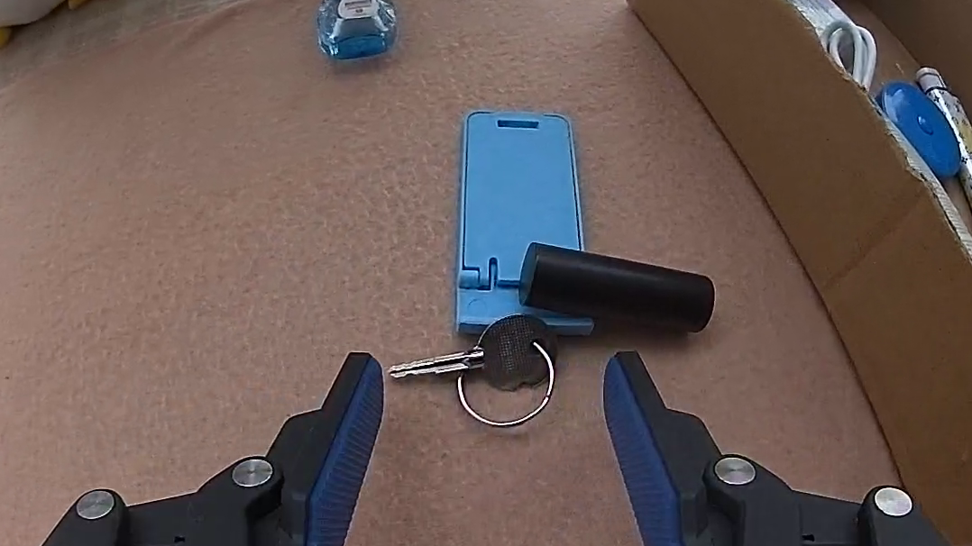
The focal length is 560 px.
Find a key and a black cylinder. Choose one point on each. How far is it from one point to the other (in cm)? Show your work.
Key: at (507, 357), depth ≈ 13.1 cm
Black cylinder: at (557, 279), depth ≈ 13.1 cm
Difference in the image plane ≈ 2.2 cm
Depth difference = 13.1 - 13.1 = 0.0 cm
Straight-line distance = sqrt(difference in the image plane^2 + depth difference^2) = sqrt(2.2^2 + 0.0^2) = 2.2 cm
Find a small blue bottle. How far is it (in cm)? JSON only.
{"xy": [357, 15], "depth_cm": 17.7}
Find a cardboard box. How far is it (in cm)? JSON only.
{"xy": [898, 279], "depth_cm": 11.2}
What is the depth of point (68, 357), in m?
0.124
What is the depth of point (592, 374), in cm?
13.5
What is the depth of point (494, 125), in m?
0.170
